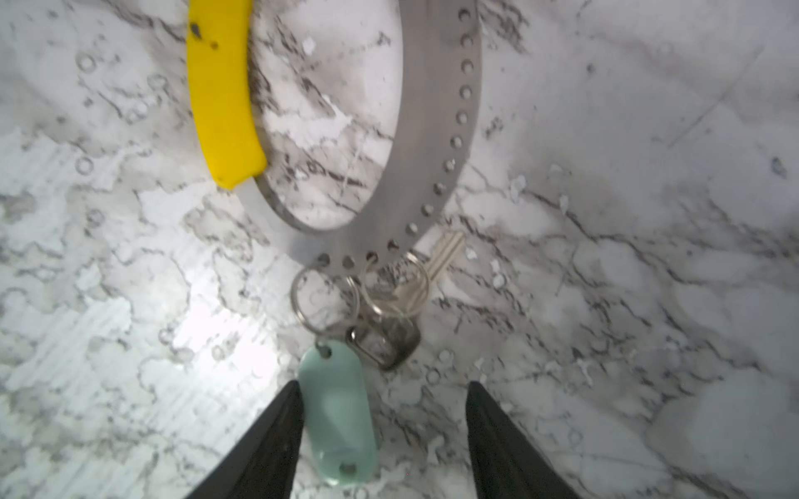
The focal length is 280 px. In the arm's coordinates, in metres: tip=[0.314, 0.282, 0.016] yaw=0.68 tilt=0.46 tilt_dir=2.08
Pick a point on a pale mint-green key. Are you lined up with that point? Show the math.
Pale mint-green key: at (339, 428)
Going straight down, the gripper lands at: (382, 389)
Gap right in the picture ≈ -0.015 m
Gap up in the picture ≈ -0.007 m
Picture right, in the arm's axes = (cos(yaw), sin(yaw)) = (cos(0.68), sin(0.68)) = (0.778, 0.629)
Picture up, in the arm's axes = (-sin(yaw), cos(yaw)) = (-0.629, 0.778)
Move = gap right × picture right + gap up × picture up = -0.015 × (0.778, 0.629) + (-0.007) × (-0.629, 0.778) = (-0.007, -0.015) m
Target = tip + move = (0.314, 0.282) + (-0.007, -0.015) = (0.307, 0.267) m
Length of the move = √((-0.007)² + (-0.015)²) = 0.017 m
Lined up (within 0.02 m)? 0.017 < 0.02, so yes
